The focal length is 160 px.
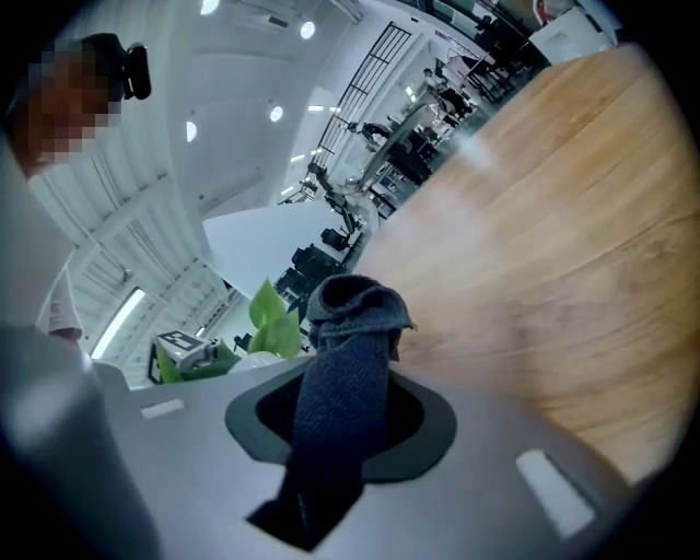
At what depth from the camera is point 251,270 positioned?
3.057 meters

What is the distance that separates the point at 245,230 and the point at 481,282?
4.483 metres

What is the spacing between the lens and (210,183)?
459.6 centimetres

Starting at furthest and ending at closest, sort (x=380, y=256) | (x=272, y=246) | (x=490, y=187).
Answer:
1. (x=272, y=246)
2. (x=380, y=256)
3. (x=490, y=187)

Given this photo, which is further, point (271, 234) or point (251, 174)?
point (251, 174)

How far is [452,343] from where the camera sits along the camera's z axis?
0.128 meters

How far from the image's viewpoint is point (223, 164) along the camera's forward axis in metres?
4.509

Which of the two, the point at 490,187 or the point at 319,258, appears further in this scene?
the point at 319,258

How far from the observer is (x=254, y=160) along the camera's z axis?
5.593 metres

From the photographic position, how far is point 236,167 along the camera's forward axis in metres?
5.156

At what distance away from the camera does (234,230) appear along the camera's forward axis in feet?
11.197

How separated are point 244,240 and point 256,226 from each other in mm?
625

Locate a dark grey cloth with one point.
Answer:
(348, 360)

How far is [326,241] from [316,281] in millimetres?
1987

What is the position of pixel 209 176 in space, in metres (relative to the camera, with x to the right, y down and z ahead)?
(-4.938, -3.598, 4.347)

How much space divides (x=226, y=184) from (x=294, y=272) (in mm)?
5799

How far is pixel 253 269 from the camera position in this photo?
310.6 centimetres

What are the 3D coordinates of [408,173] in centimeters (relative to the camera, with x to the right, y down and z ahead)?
(106.9, -182.3, 253.5)
